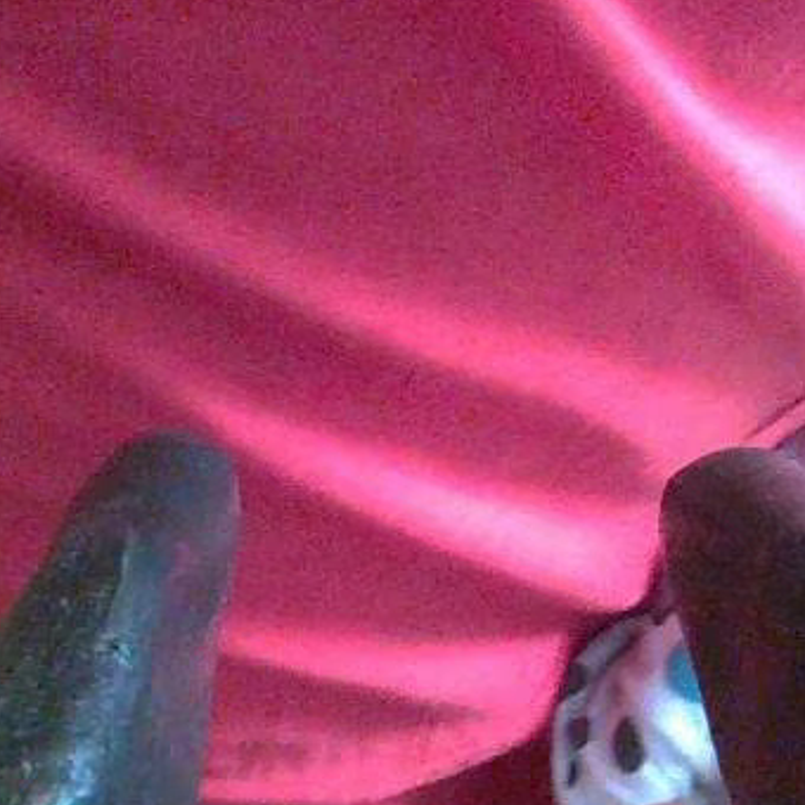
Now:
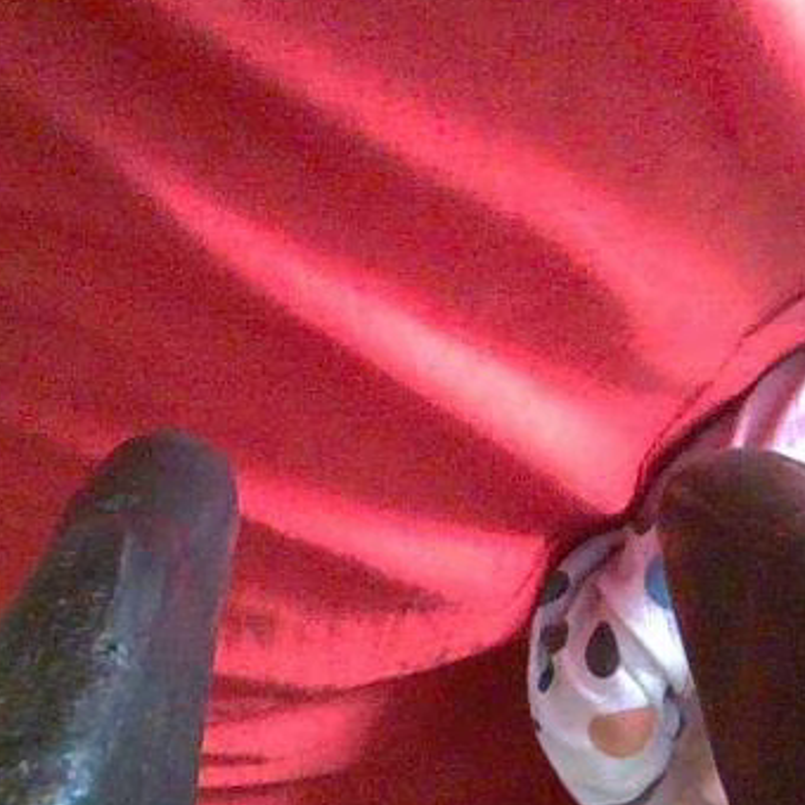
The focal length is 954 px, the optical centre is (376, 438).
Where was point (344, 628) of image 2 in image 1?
[368, 747]
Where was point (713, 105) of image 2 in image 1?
[713, 282]
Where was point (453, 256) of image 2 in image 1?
[473, 431]
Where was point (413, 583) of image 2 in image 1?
[434, 698]
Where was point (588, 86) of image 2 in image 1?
[596, 282]
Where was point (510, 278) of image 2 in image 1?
[527, 441]
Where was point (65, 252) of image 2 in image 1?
hidden
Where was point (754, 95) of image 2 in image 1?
[751, 270]
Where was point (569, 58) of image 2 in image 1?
[578, 262]
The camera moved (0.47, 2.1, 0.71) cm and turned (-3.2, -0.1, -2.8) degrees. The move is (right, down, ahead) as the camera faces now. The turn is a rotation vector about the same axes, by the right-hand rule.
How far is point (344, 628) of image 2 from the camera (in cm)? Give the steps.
In image 1: (368, 747)
Lens distortion: small
Corrected for the turn = (368, 747) rotated by (3.2, 0.1, 2.8) degrees = (356, 688)
Shift in y = 688 - 628 = 60 px
Pixels from centre = 688 - 438 = 250 px
Depth = (focal length · move down - pixels from centre · move ahead) / shift = (954 · 2.1 - 250 · 0.71) / 60 = (2003.4 - 177.5) / 60 = 1825.9 / 60 = 30.4 cm
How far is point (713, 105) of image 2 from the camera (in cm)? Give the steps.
In image 1: (713, 282)
Lens distortion: small
Corrected for the turn = (713, 282) rotated by (3.2, 0.1, 2.8) degrees = (727, 244)
Shift in y = 244 - 105 = 139 px
Pixels from centre = 244 - 438 = -194 px
Depth = (focal length · move down - pixels from centre · move ahead) / shift = (954 · 2.1 - (-194) · 0.71) / 139 = (2003.4 - (-137.74)) / 139 = 2141.14 / 139 = 15.4 cm
